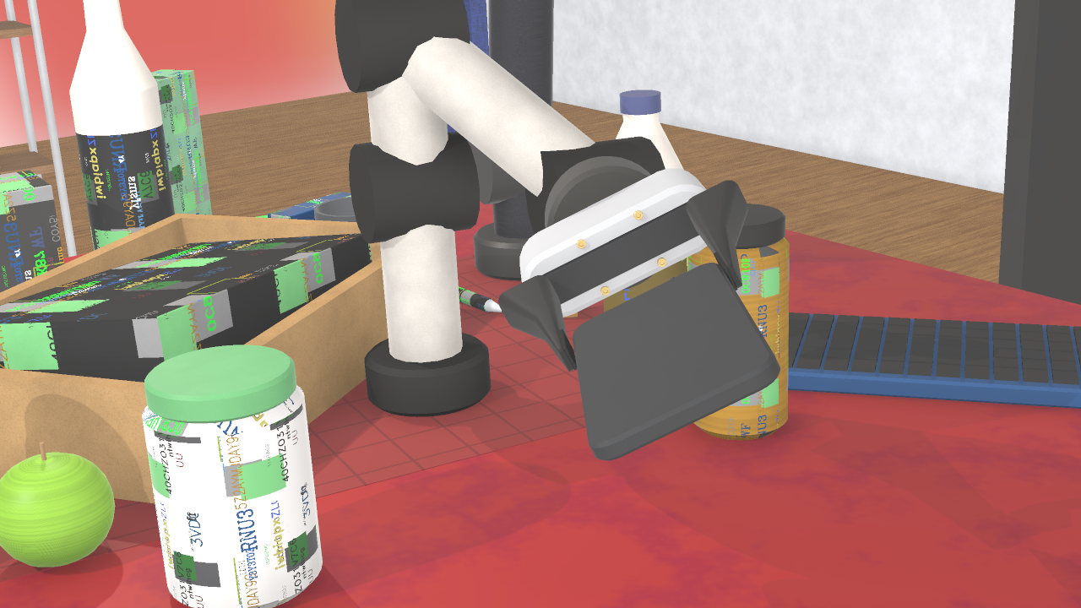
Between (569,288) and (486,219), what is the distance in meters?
0.734

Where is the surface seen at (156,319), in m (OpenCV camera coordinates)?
(-0.238, 0.010, 0.865)

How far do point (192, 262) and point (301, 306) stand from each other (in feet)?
0.362

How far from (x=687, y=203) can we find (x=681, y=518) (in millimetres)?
194

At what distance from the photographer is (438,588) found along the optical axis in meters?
0.747

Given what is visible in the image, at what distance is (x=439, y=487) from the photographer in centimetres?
86.4

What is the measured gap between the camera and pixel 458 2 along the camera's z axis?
35.81 inches

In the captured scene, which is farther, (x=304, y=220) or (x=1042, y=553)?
(x=304, y=220)

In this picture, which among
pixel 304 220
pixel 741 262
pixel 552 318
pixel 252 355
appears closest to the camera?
pixel 552 318

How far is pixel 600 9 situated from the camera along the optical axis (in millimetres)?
5318

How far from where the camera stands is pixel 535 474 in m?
0.876

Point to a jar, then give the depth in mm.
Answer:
(232, 477), 701 mm

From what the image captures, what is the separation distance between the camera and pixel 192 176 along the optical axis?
4.593 ft

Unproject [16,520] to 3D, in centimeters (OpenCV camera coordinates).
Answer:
(-28.5, 11.8, 75.7)

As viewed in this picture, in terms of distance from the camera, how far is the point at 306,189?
4.423 meters

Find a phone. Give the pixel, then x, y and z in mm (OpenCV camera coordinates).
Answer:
(668,361), at (50, 22, 547)

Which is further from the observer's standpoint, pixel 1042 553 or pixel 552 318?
pixel 1042 553

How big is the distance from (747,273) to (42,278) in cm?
55.3

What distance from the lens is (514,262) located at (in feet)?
4.106
